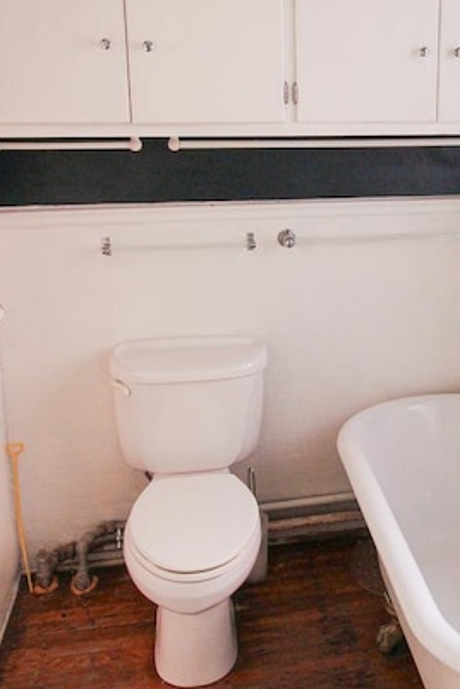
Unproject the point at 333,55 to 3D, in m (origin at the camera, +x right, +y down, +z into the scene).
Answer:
(0.29, -0.81, 1.87)

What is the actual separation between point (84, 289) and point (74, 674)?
104 cm

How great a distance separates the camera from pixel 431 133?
1.97 m

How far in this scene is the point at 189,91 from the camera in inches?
74.6

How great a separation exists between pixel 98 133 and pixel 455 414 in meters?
1.40

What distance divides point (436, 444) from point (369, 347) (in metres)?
0.37

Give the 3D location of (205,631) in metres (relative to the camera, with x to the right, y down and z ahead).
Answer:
(-0.05, 0.72, 2.01)

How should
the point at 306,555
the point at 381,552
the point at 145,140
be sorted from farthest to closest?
the point at 306,555, the point at 145,140, the point at 381,552

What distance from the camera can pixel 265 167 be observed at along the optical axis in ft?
7.17

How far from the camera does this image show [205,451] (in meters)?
2.21

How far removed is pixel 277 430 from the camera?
8.07 ft

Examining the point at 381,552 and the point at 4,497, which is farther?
the point at 4,497

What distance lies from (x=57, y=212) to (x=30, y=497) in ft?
3.02

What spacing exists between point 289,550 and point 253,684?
57 cm

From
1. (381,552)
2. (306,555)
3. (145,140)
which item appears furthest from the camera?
(306,555)

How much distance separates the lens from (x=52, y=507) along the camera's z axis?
2.50 m

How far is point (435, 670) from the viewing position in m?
1.61

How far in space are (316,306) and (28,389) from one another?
0.92 m

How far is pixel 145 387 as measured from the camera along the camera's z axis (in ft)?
7.07

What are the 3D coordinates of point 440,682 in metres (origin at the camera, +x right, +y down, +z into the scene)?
(0.46, 0.70, 1.59)

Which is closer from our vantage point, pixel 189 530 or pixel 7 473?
pixel 189 530

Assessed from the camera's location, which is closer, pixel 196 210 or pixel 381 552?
pixel 381 552

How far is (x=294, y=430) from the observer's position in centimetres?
246
